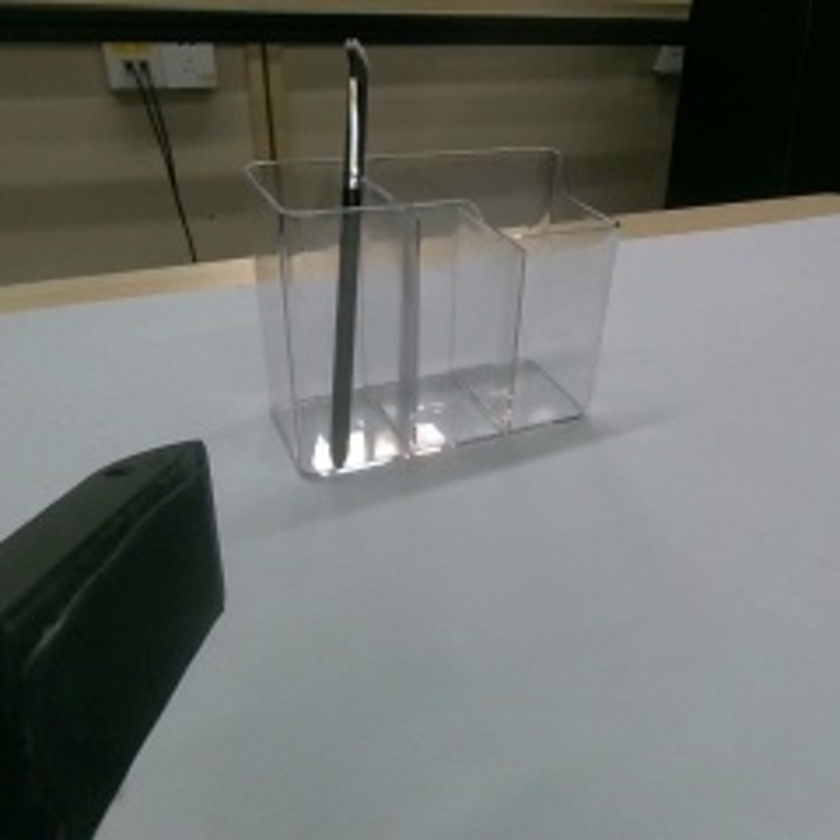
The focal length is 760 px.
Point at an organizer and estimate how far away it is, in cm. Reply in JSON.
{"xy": [484, 250], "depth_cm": 26.2}
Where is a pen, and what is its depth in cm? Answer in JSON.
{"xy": [355, 106], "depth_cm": 28.0}
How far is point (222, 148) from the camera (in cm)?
139.9
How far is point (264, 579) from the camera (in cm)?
24.0
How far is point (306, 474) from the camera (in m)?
0.283
